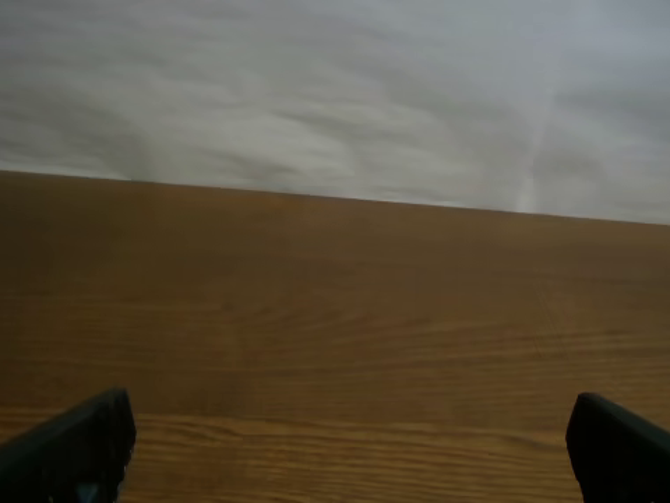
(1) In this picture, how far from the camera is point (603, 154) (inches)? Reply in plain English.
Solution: The distance from the camera to point (603, 154) is 24.1 inches.
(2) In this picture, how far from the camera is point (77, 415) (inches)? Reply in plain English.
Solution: The distance from the camera to point (77, 415) is 3.3 inches.
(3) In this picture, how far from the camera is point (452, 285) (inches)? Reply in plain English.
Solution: The distance from the camera to point (452, 285) is 18.5 inches.
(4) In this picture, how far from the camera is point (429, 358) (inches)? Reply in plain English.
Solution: The distance from the camera to point (429, 358) is 14.5 inches.
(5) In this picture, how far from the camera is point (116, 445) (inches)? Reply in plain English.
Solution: The distance from the camera to point (116, 445) is 3.7 inches.
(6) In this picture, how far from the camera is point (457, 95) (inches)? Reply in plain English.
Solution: The distance from the camera to point (457, 95) is 22.9 inches.
